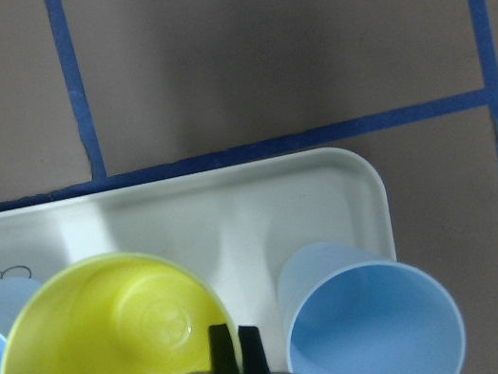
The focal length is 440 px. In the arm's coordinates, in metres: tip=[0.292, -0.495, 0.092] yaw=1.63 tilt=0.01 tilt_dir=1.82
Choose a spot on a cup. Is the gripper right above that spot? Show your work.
Cup: at (371, 324)
Spot straight below the gripper: (220, 273)
Offset right in the image ≈ 0.082 m
Offset up in the image ≈ -0.023 m
Image right, in the arm's axes = (cos(yaw), sin(yaw)) = (cos(1.63), sin(1.63)) = (-0.059, 0.998)
Image up, in the arm's axes = (-sin(yaw), cos(yaw)) = (-0.998, -0.059)
Move = offset right × image right + offset up × image up = 0.082 × (-0.059, 0.998) + (-0.023) × (-0.998, -0.059) = (0.018, 0.083) m
New position = tip + move = (0.292, -0.495) + (0.018, 0.083) = (0.310, -0.412) m
Distance to move = √(0.018² + 0.083²) = 0.085 m
Lined up (within 0.02 m)? 0.085 ≥ 0.02, so no
